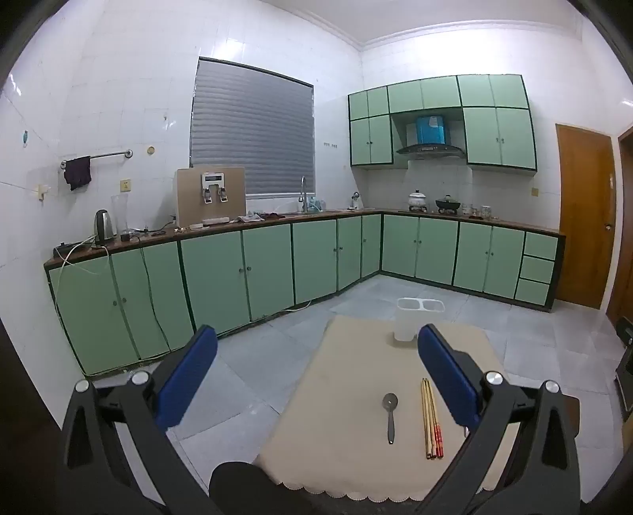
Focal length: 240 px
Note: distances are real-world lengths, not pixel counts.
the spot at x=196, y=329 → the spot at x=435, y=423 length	1483 millimeters
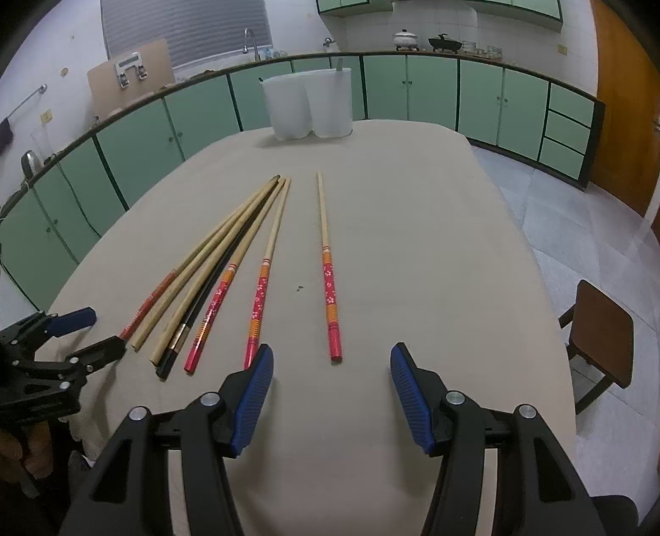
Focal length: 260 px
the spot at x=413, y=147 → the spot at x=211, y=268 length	321 millimeters
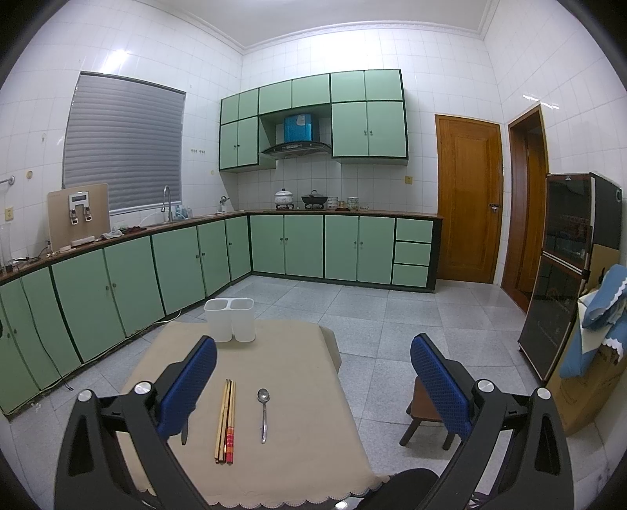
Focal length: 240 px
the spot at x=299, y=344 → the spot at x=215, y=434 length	384 millimeters
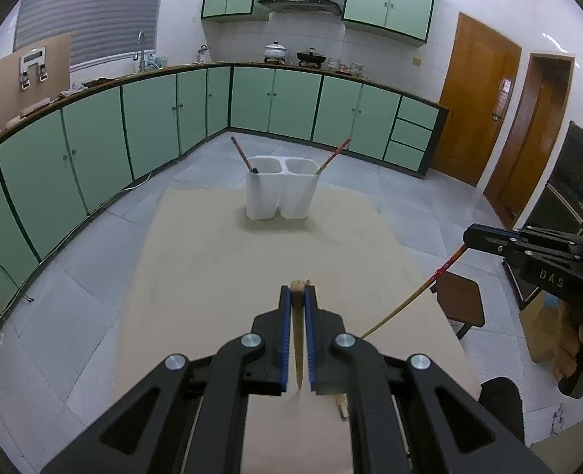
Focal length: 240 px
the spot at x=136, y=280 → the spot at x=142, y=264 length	37 millimeters
